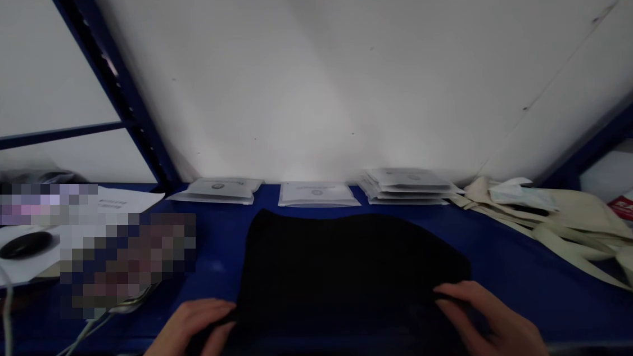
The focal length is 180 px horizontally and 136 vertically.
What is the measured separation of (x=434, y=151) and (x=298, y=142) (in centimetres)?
39.9

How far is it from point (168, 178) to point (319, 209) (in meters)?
0.452

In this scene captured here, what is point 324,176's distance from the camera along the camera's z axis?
0.535 metres

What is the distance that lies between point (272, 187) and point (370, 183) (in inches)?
10.67

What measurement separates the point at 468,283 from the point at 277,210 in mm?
314

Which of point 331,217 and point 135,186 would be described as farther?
point 135,186

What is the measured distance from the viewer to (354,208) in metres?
0.432

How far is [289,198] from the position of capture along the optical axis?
0.449 meters

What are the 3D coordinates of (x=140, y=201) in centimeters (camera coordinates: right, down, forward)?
(-44.4, 7.9, 41.0)

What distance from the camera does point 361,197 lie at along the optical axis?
0.483 metres

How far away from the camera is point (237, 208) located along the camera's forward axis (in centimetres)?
39.3

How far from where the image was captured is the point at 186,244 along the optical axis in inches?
12.51

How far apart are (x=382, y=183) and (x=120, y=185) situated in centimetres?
76.5

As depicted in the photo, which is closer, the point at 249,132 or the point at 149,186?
the point at 249,132

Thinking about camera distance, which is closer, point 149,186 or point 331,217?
point 331,217

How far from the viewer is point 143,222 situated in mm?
332

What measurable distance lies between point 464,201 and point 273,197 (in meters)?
0.487

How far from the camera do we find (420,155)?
0.544 metres

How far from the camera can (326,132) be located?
44.7 cm

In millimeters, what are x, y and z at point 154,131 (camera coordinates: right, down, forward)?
(-403, -152, 398)

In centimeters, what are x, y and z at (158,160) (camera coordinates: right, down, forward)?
(-43.1, -6.2, 44.4)
